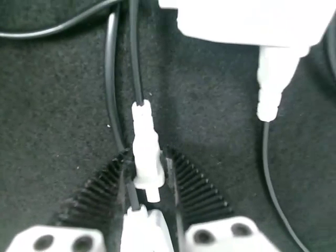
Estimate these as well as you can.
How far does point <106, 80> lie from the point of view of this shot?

About 4.6 inches from the camera.

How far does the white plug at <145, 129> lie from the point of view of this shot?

About 4.5 inches from the camera.

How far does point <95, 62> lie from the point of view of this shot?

About 4.5 inches from the camera.

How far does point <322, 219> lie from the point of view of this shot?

About 6.4 inches from the camera.

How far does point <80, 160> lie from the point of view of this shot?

About 5.4 inches from the camera.

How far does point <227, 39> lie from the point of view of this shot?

About 3.5 inches from the camera.

